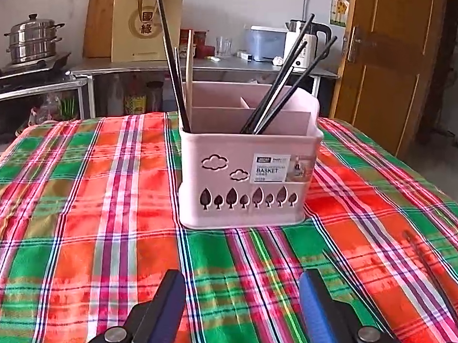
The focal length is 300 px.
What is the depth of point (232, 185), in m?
0.31
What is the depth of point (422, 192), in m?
0.44
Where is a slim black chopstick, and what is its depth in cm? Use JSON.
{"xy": [266, 121], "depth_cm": 27.8}
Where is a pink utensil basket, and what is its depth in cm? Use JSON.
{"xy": [238, 179], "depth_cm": 30.8}
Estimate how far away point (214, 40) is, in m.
1.47
